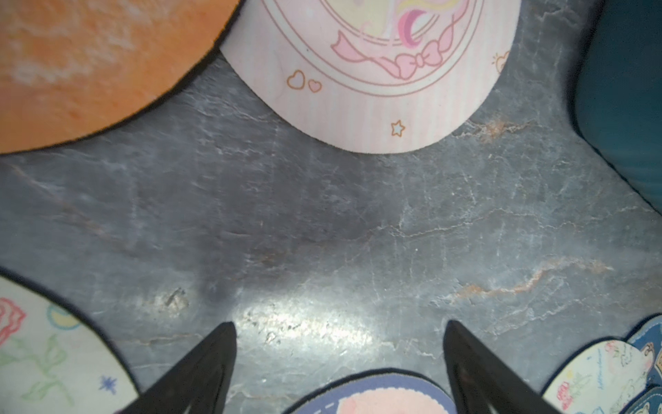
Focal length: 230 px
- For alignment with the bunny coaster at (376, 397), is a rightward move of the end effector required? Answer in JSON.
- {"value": true}
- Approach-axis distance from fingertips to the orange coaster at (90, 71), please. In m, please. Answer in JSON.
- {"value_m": 0.030}
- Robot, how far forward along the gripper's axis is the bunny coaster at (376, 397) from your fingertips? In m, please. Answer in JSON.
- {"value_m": 0.015}
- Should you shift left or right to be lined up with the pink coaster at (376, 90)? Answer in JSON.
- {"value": "right"}
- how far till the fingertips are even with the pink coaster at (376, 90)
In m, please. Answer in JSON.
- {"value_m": 0.067}
